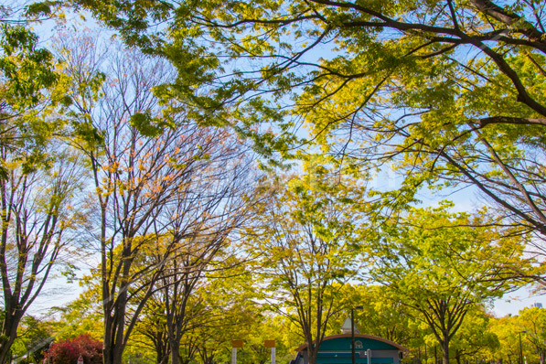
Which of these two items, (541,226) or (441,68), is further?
(541,226)

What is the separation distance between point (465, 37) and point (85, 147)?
28.6 feet

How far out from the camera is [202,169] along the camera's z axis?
16905 millimetres

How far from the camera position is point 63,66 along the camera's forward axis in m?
13.8

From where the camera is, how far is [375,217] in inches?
479

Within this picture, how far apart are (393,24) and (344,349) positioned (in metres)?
32.8

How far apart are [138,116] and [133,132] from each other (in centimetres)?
845

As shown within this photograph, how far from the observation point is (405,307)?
3860 cm

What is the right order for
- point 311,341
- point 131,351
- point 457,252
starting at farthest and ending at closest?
1. point 131,351
2. point 311,341
3. point 457,252

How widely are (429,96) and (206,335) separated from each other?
3651cm

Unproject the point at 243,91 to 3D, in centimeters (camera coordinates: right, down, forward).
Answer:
(-49, -154, 846)

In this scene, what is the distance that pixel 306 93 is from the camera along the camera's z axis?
376 inches

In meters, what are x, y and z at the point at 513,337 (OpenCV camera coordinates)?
(33.28, 21.58, 68.19)

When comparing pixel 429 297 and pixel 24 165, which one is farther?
pixel 429 297

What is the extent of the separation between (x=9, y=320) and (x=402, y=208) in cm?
1649

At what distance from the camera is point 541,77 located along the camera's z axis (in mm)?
13346

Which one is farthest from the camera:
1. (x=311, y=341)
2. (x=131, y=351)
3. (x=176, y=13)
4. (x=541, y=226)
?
(x=131, y=351)

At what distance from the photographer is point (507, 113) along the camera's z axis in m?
9.56

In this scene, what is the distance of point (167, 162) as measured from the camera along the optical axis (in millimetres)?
15839

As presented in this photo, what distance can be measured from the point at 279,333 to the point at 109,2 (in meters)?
62.0

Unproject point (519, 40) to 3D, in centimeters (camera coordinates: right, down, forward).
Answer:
(394, -225, 780)

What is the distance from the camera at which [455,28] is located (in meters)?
7.49

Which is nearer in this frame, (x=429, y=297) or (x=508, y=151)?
(x=508, y=151)
